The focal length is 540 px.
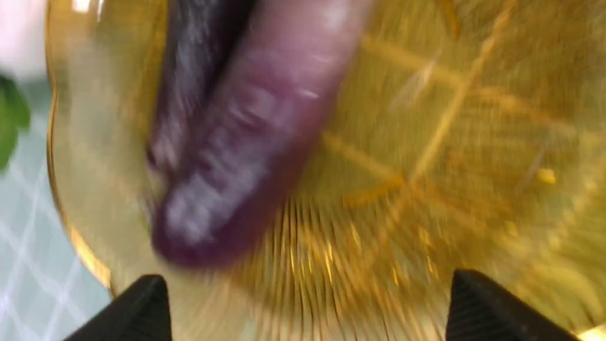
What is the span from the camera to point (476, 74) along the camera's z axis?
0.17 meters

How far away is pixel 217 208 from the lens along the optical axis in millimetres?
187

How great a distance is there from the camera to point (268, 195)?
18.8 centimetres

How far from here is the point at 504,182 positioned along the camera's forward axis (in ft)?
0.55

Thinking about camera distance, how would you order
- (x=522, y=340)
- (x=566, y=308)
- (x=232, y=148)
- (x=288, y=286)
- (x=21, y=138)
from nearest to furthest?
1. (x=522, y=340)
2. (x=566, y=308)
3. (x=232, y=148)
4. (x=288, y=286)
5. (x=21, y=138)

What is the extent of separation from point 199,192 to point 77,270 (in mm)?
140

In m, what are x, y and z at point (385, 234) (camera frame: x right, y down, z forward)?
(0.029, 0.022, 0.190)

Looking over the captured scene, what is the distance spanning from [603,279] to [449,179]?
52mm

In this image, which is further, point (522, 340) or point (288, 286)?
point (288, 286)

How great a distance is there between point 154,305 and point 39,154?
0.24 meters

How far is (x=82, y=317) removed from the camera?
0.28 m

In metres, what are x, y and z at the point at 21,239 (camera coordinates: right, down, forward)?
(-0.167, 0.041, 0.317)

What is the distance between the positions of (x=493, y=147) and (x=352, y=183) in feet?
0.17

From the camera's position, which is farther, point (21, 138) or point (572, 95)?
point (21, 138)

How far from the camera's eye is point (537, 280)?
0.525 feet

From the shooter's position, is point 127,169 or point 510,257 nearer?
point 510,257

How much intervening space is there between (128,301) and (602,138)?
0.434 feet

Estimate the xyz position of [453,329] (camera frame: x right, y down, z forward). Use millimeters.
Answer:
(32, 34, 115)

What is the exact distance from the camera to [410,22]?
0.608 feet

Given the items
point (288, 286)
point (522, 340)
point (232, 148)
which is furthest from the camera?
point (288, 286)

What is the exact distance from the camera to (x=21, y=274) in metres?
0.32

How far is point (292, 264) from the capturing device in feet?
0.69
